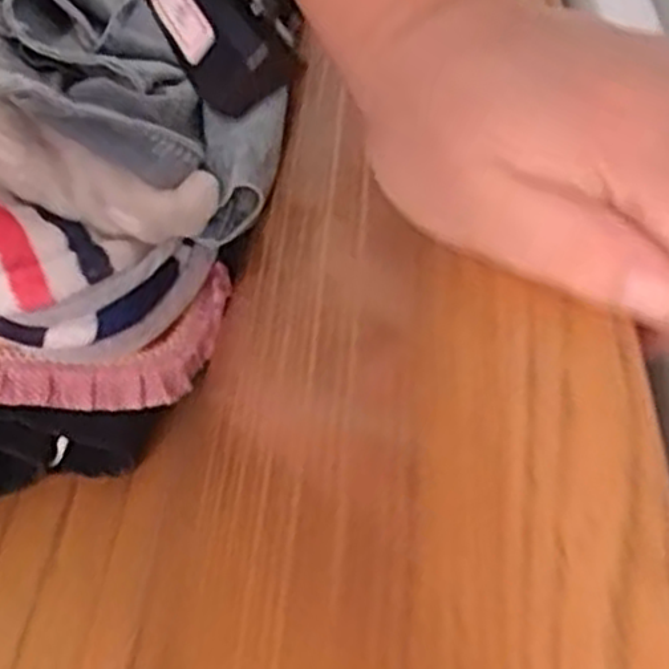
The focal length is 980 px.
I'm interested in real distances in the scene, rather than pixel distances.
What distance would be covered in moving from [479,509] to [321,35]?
0.14 meters

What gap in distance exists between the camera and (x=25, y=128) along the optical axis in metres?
0.67

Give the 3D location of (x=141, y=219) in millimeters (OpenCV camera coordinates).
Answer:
(-136, -81, 683)

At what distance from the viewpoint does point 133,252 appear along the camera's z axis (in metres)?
0.70

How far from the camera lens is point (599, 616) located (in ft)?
0.58

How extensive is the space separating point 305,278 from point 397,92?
18.72 inches

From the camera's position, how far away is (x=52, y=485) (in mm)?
741

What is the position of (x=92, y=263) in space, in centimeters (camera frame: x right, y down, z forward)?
(-16.9, -5.0, 67.7)

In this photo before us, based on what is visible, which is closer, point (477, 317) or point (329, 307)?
point (477, 317)

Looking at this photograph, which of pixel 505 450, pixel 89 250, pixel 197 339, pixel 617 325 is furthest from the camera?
pixel 197 339

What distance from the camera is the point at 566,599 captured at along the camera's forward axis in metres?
0.18

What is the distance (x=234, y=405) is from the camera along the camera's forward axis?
753 millimetres

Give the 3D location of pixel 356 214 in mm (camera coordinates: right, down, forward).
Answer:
(15, -84, 682)

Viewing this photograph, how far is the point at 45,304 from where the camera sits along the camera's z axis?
25.97 inches

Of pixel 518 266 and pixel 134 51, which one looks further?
pixel 134 51

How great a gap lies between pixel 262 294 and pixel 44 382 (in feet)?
0.56

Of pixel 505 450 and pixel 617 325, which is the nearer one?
pixel 505 450

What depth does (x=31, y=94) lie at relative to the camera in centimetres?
62.7

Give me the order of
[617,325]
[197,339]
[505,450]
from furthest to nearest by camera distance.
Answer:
[197,339]
[617,325]
[505,450]

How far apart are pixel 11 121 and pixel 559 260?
1.746 ft

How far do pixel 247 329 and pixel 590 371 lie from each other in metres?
0.55

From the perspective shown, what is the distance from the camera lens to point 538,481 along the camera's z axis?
197 millimetres
